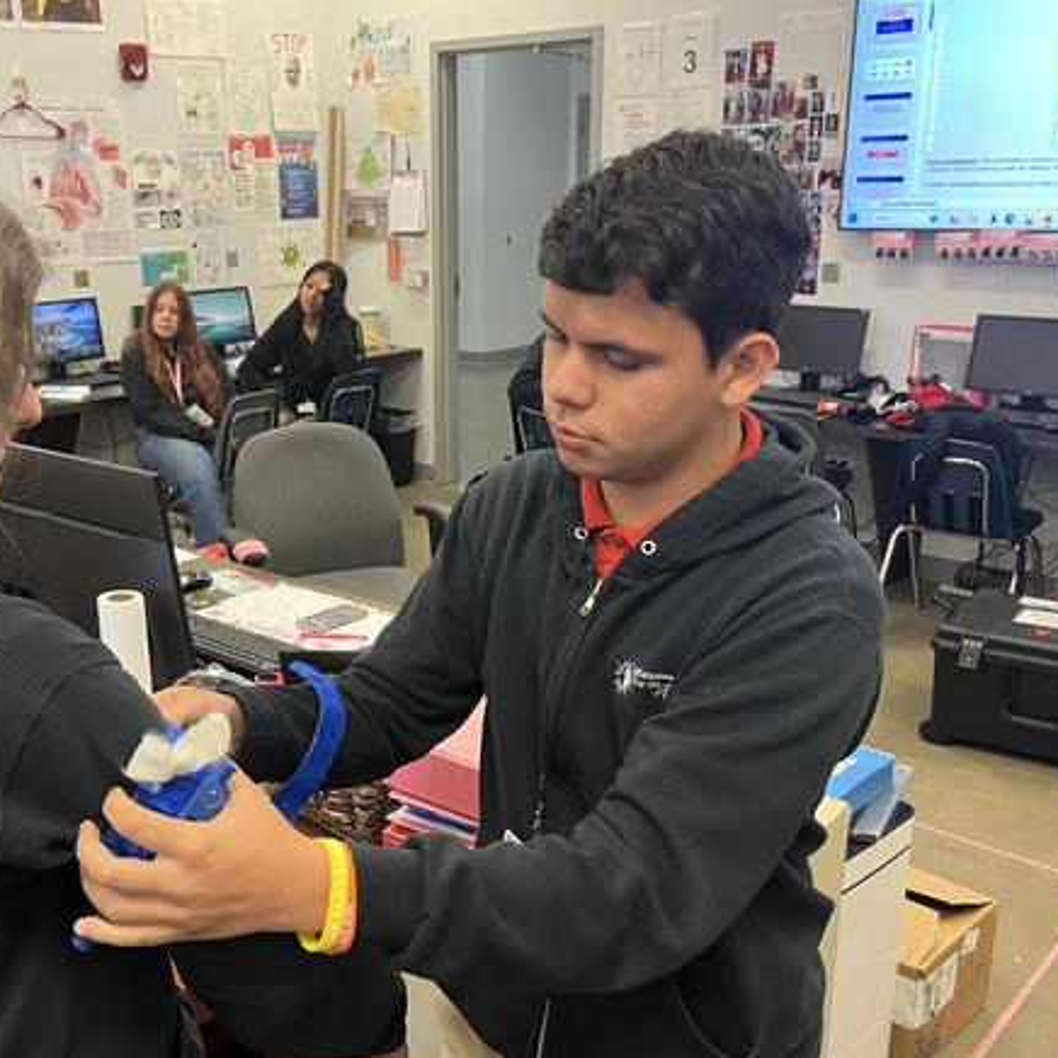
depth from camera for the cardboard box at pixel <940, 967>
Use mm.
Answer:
3388 mm
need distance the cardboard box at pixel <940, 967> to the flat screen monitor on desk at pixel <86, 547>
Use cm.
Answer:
185.0 cm
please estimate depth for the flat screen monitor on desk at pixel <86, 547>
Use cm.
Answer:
278.4 cm
